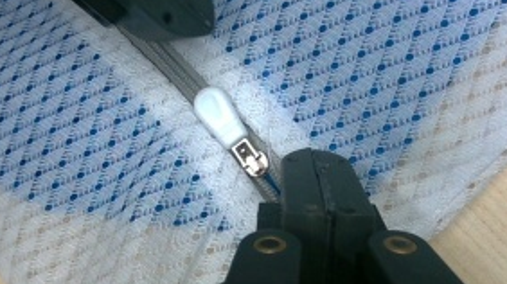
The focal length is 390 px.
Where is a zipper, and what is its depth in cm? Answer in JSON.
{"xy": [257, 160], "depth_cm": 11.5}
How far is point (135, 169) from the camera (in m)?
0.12
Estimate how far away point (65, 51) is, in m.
0.13
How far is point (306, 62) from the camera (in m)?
0.12
